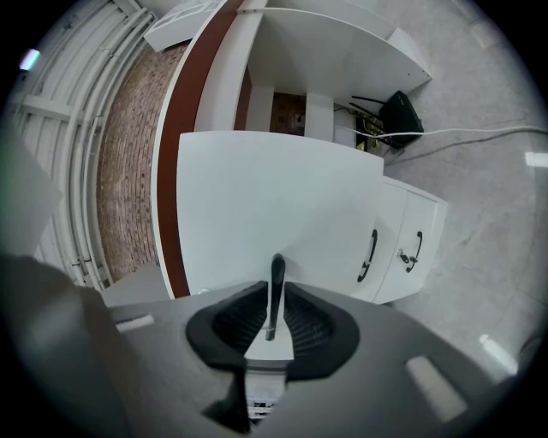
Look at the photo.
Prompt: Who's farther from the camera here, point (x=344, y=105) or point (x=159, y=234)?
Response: point (x=344, y=105)

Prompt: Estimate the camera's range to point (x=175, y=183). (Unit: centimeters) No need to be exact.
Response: around 17 cm

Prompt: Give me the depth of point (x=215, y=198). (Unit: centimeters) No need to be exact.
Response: around 9 cm

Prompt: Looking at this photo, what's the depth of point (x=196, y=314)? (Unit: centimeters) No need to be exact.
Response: around 5 cm

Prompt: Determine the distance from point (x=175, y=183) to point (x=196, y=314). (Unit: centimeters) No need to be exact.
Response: around 20 cm

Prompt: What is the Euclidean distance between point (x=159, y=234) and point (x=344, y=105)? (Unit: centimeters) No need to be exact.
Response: around 99 cm

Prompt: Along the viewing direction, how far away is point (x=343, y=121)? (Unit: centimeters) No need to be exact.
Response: around 62 cm

